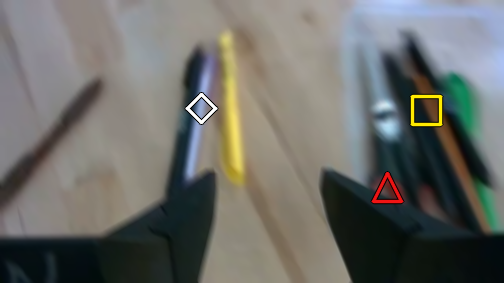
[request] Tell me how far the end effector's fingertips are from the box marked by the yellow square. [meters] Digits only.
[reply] 0.175
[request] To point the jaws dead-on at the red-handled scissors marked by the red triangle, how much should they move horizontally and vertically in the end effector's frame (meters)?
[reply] right 0.095, down 0.046
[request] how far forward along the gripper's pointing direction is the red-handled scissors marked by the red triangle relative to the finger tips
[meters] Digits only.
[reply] 0.076
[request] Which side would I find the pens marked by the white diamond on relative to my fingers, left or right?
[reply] left
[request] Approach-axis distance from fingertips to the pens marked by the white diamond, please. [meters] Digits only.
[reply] 0.113
